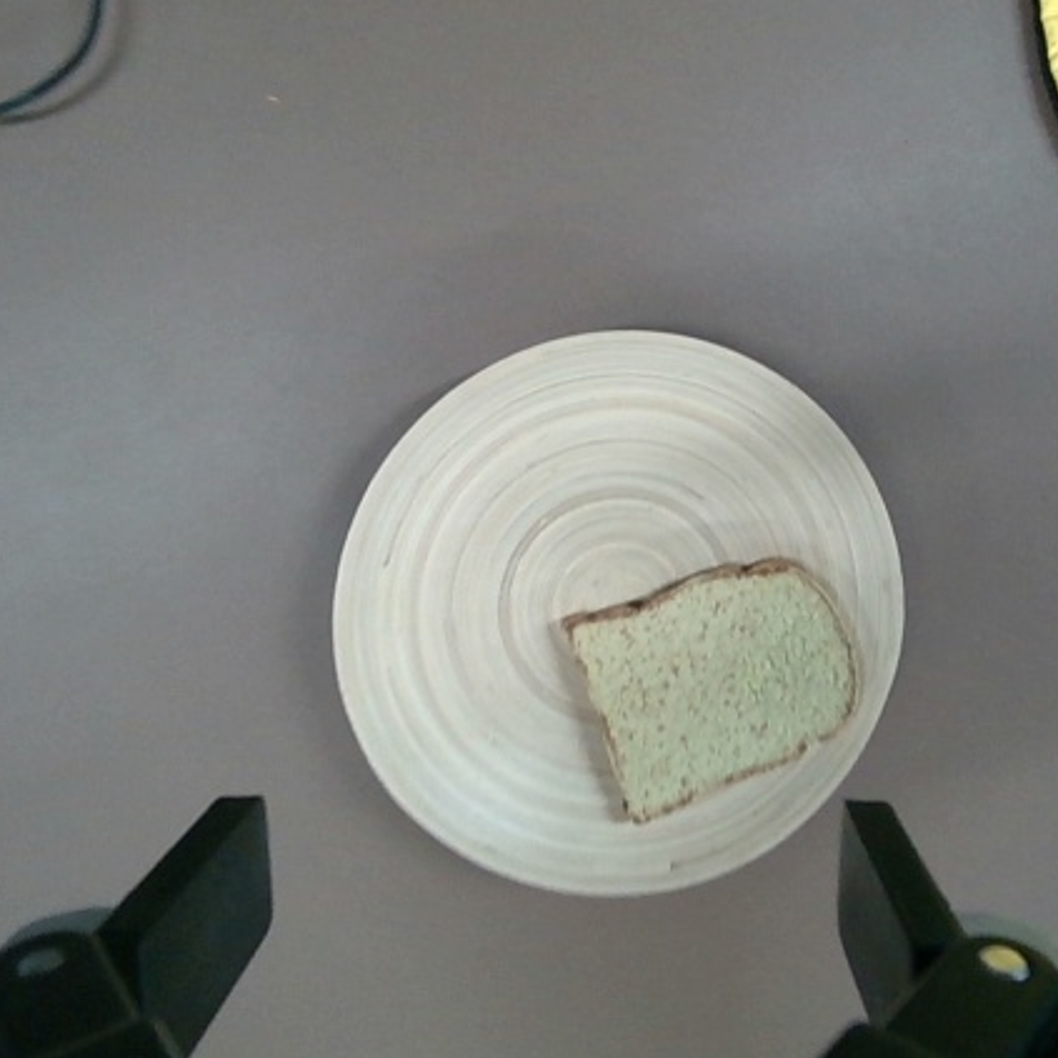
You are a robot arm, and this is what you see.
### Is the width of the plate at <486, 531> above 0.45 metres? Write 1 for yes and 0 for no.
0

